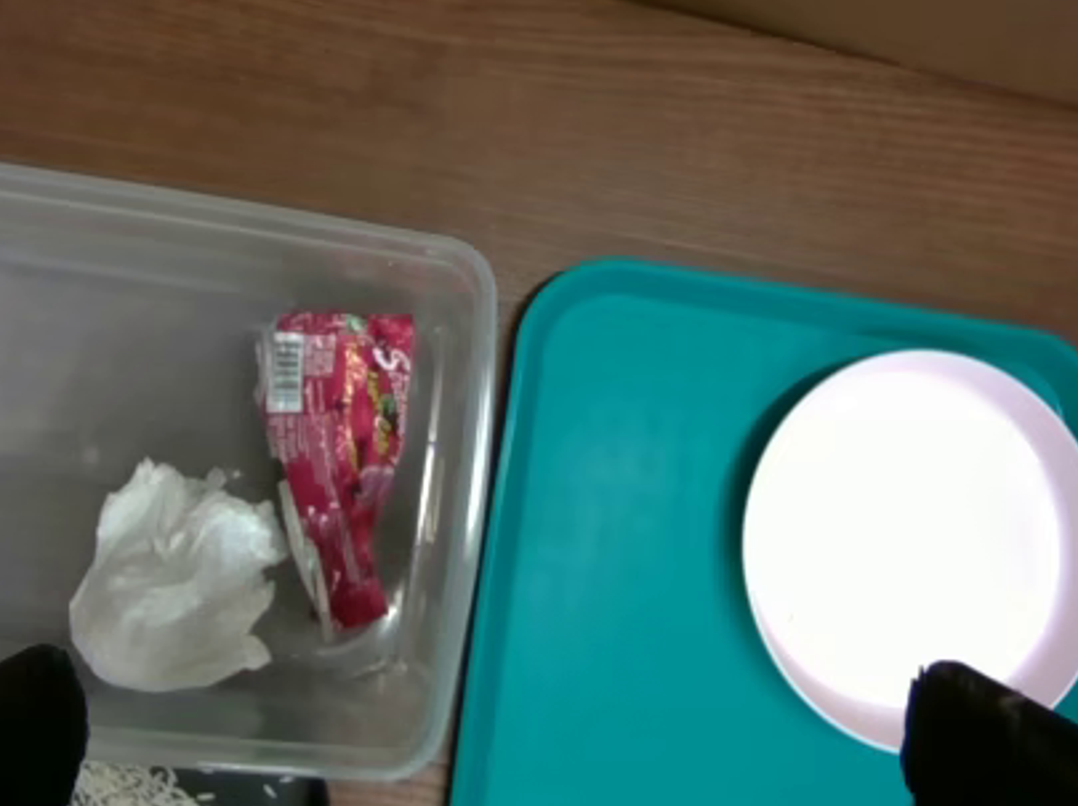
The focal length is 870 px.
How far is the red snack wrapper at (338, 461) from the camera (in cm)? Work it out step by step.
Real size ≈ 12.8 cm
Edges: (338, 315), (338, 626)
Apparent size = 626 − 315 = 311 px
Distance from the camera = focal length × real size ÷ apparent size = 870 × 12.8 ÷ 311 = 35.8 cm
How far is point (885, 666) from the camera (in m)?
0.413
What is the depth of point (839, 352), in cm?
43.0
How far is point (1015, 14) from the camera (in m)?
0.394
